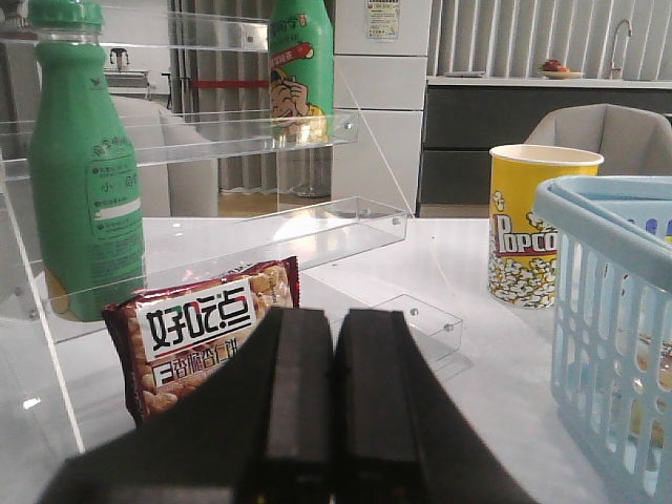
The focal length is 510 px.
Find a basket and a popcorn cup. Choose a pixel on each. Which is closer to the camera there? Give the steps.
Basket: at (612, 345), depth ~ 32.8 cm
Popcorn cup: at (523, 242), depth ~ 58.2 cm
Depths: 32.8 < 58.2
Answer: basket
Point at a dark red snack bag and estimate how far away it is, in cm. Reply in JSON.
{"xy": [173, 335], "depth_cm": 32.7}
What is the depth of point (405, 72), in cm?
325.6
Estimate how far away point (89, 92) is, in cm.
32.0
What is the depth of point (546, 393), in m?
0.450
